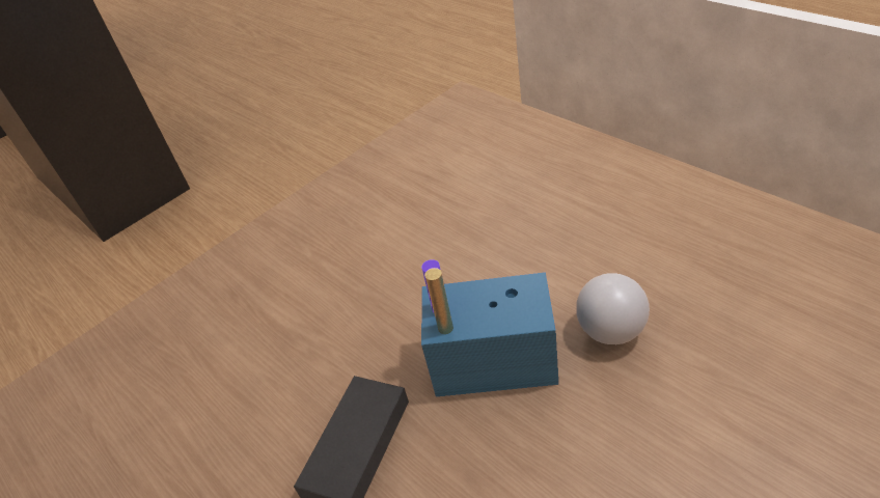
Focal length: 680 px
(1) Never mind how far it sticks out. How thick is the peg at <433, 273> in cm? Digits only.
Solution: 1.3
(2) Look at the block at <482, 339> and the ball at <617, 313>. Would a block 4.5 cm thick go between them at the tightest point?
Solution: no
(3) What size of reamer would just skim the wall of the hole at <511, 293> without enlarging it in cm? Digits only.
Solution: 1.1
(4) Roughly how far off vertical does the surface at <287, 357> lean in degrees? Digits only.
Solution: 90
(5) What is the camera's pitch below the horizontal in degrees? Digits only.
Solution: 43
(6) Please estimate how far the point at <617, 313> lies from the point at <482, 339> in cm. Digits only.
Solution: 12.6
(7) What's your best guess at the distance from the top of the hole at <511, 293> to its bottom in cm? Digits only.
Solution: 0.6
